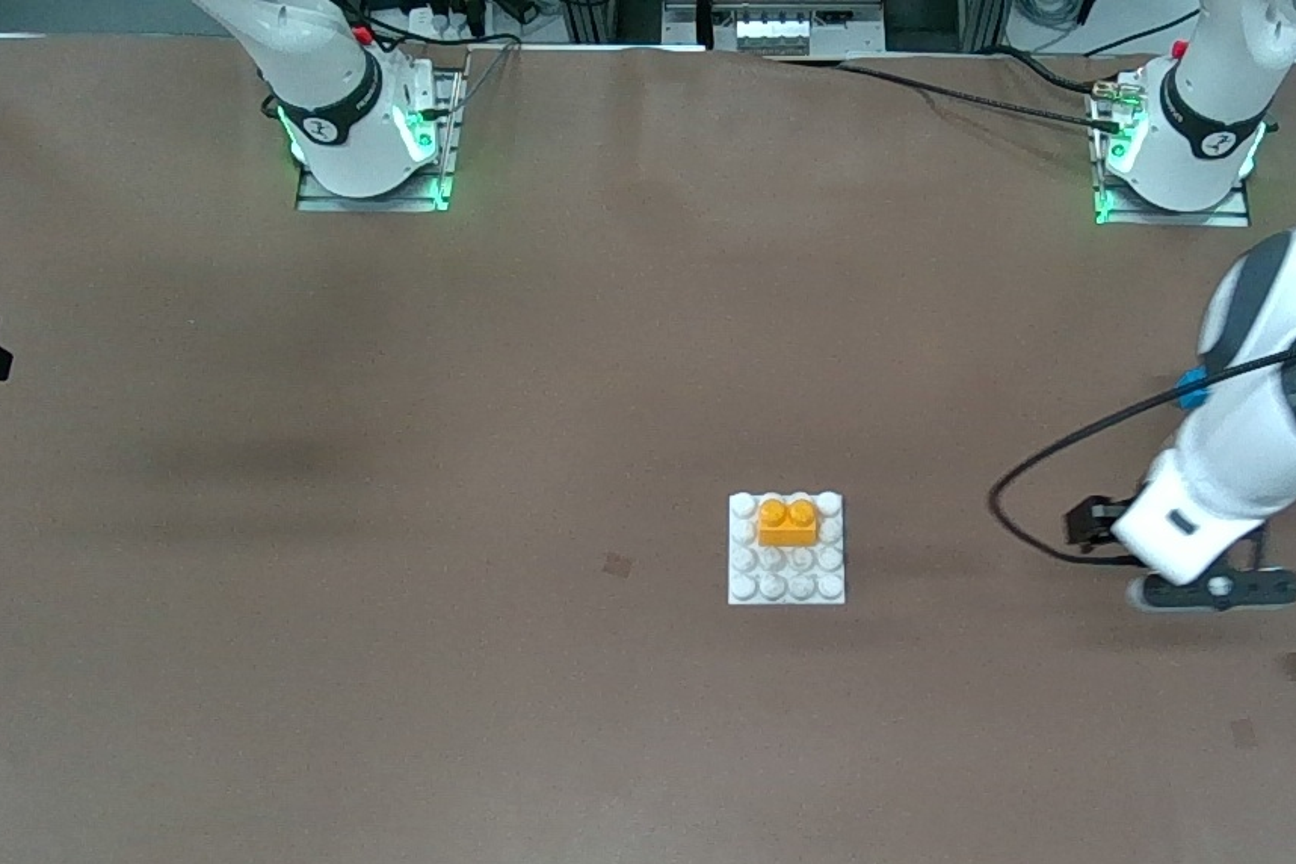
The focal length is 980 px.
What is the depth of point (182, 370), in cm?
119.4
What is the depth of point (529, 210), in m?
1.265
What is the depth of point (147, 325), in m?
1.211
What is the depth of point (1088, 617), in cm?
108.6
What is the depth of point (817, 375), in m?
1.188
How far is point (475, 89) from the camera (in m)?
1.320
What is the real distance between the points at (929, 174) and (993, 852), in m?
0.841
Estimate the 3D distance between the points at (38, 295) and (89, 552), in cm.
36.1
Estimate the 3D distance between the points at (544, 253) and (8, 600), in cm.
72.4
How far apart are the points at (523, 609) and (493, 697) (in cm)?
10.1
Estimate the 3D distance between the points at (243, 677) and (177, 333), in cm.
45.6
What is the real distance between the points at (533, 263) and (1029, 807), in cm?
87.0
